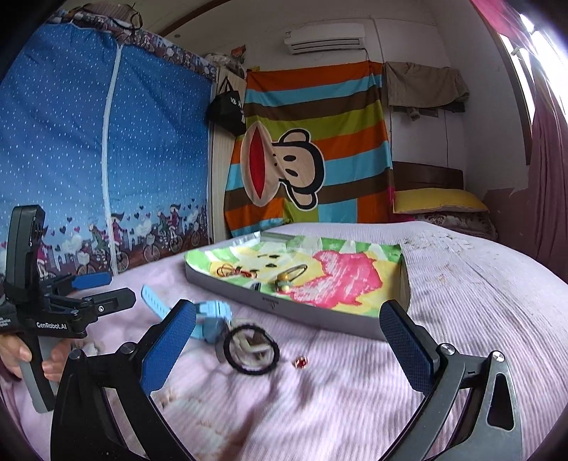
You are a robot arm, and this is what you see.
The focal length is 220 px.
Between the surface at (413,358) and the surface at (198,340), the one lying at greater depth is the surface at (198,340).
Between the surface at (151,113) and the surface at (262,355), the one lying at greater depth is the surface at (151,113).
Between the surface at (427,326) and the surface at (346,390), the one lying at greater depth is the surface at (427,326).
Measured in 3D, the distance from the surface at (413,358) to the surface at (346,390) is 12.3 centimeters.
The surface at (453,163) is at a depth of 135.9 centimeters.
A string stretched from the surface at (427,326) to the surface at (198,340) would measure 28.2 centimeters.
